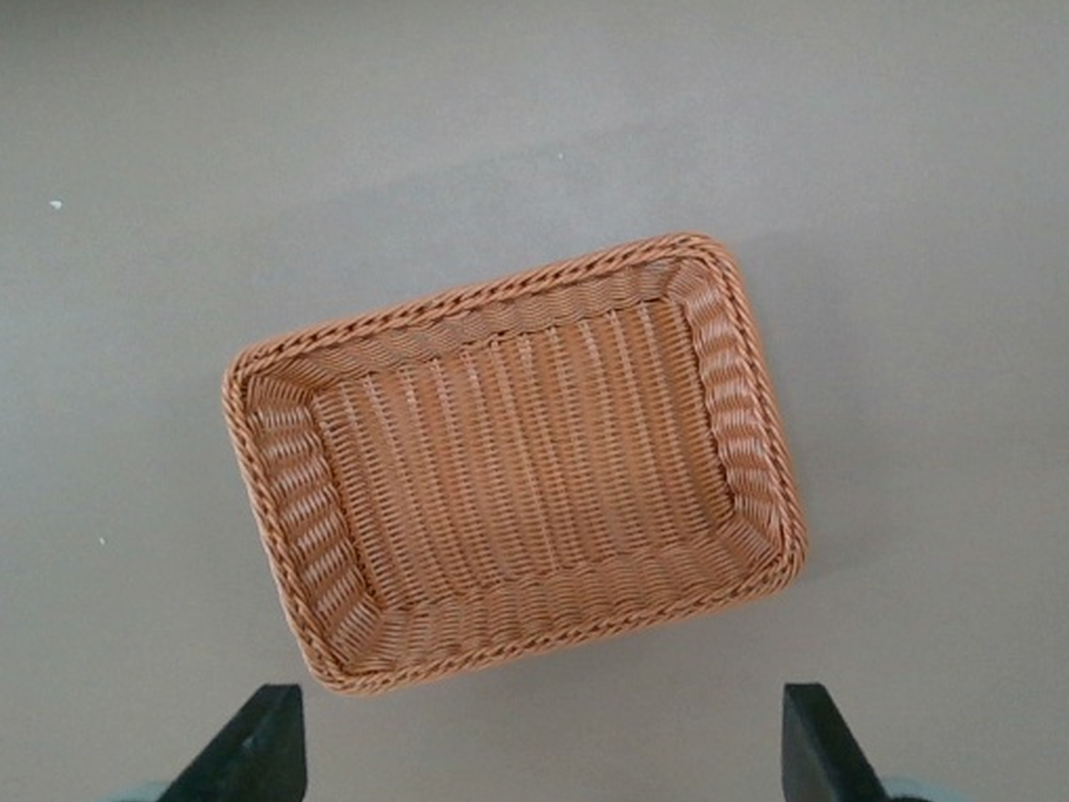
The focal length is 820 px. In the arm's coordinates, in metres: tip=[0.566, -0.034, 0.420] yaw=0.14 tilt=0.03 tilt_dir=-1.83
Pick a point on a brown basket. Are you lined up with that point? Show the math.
Brown basket: at (536, 460)
Spot straight below the gripper: (589, 417)
Gap right in the image ≈ -0.038 m
Gap up in the image ≈ -0.031 m
Image right, in the arm's axes = (cos(yaw), sin(yaw)) = (cos(0.14), sin(0.14)) = (0.990, 0.140)
Image up, in the arm's axes = (-sin(yaw), cos(yaw)) = (-0.140, 0.990)
Move = gap right × image right + gap up × image up = -0.038 × (0.990, 0.140) + (-0.031) × (-0.140, 0.990) = (-0.033, -0.036) m
Goal = tip + move = (0.566, -0.034) + (-0.033, -0.036) = (0.533, -0.070) m
Distance to move = √((-0.033)² + (-0.036)²) = 0.049 m
Lined up (within 0.02 m)? 0.049 ≥ 0.02, so no
